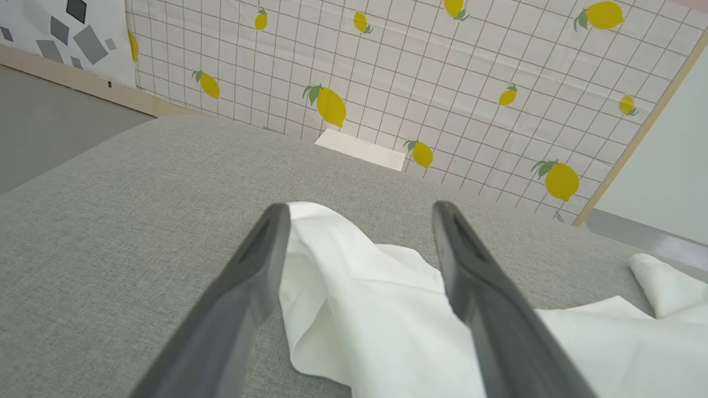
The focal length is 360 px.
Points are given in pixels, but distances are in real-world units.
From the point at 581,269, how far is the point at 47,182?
46.2cm

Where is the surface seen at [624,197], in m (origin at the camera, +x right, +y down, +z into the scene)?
(0.746, -0.004, 1.004)

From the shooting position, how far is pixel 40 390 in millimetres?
162

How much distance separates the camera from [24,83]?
1.021m

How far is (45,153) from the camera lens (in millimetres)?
814

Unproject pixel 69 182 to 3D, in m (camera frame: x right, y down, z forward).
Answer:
(-0.229, -0.014, 0.283)

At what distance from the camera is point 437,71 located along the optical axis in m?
0.780

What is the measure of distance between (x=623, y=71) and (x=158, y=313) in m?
0.863

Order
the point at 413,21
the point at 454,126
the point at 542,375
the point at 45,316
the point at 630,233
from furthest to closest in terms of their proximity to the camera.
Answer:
1. the point at 630,233
2. the point at 454,126
3. the point at 413,21
4. the point at 45,316
5. the point at 542,375

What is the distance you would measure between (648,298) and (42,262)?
462 mm

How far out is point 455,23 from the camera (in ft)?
2.373

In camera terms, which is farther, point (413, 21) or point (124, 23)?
point (124, 23)

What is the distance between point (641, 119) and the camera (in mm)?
734

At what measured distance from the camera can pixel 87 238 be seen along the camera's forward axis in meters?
0.239

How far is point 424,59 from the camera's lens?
772 millimetres

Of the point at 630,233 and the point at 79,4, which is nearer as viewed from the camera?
the point at 79,4

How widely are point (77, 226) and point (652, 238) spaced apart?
1.325m

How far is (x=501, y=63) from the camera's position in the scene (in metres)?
0.742

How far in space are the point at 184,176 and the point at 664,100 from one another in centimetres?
87.3

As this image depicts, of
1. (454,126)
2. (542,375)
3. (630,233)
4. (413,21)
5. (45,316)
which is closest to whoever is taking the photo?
(542,375)

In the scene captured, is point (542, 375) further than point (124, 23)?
No

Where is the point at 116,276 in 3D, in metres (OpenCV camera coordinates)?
(-0.146, 0.048, 0.219)

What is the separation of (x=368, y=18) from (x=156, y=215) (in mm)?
648
